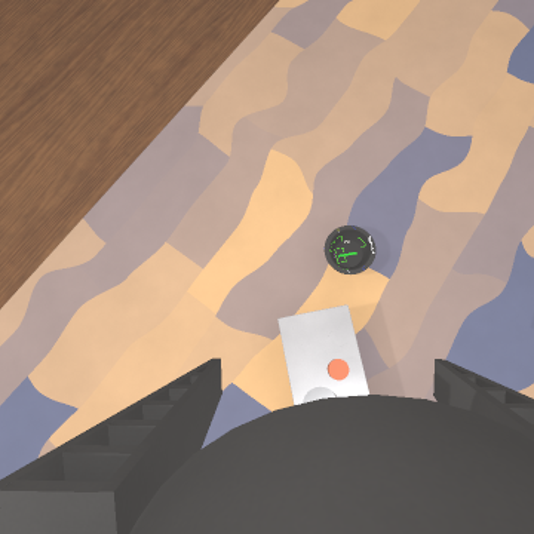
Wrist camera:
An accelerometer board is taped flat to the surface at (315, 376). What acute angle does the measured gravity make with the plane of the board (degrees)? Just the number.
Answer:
90
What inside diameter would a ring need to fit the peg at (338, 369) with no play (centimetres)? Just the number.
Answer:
1.9
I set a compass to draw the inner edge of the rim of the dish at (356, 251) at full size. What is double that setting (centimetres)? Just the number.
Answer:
4.8
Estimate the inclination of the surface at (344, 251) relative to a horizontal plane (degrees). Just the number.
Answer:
1
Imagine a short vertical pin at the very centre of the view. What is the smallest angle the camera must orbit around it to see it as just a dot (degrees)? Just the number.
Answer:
16
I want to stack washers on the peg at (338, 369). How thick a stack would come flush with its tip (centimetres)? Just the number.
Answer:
1.3
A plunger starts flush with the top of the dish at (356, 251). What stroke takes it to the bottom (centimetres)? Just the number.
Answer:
1.6
